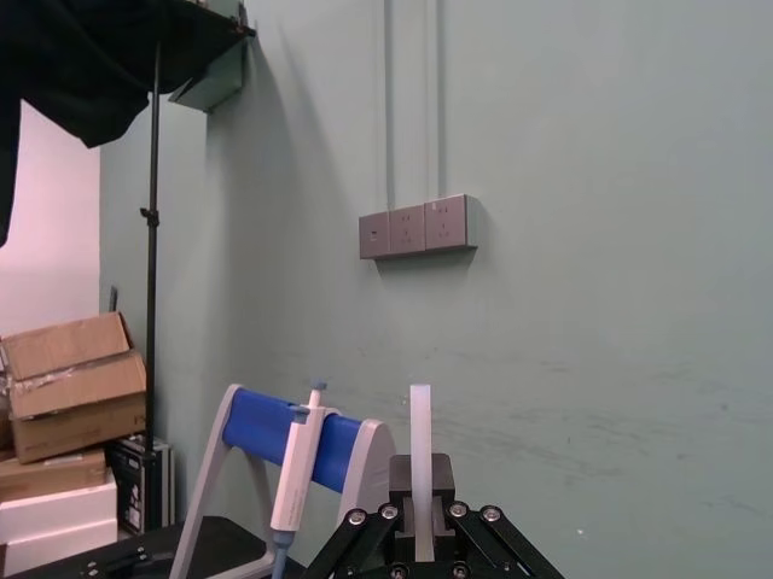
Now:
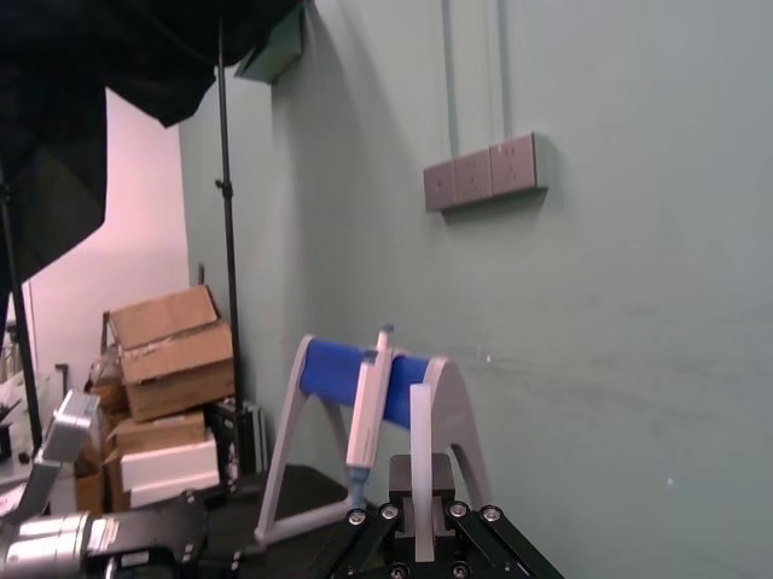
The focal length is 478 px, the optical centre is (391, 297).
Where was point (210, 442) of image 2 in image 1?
[110, 484]
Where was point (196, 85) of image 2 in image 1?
[125, 106]
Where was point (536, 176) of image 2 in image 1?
[467, 236]
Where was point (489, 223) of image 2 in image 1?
[421, 275]
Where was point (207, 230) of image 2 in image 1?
[124, 253]
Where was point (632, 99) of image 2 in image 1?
[555, 175]
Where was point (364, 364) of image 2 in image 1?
[295, 422]
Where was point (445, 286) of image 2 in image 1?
[374, 332]
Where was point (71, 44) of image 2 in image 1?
out of view
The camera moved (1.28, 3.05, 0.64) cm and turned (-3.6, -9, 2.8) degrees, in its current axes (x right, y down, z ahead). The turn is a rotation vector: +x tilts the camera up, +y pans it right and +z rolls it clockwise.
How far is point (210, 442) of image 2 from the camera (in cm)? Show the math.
Same point in image 1: (110, 484)
Lens distortion: small
Corrected for the turn = (110, 484) rotated by (3.6, 9, -2.8) degrees = (216, 449)
Disparity in y = 449 - 442 = 7 px, too small to triangulate
Depth by eye ~ 171.2 cm
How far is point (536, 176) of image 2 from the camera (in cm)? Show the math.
Same point in image 1: (467, 236)
Lens distortion: small
Corrected for the turn = (467, 236) rotated by (3.6, 9, -2.8) degrees = (544, 196)
Disparity in y = 196 - 176 = 20 px
Pixels from centre = 196 - 297 = -101 px
Depth = (focal length * move down - pixels from centre * move ahead) / disparity = (478 * 3.05 - (-101) * 0.64) / 20 = (1457.9 - (-64.64)) / 20 = 1522.54 / 20 = 76.1 cm
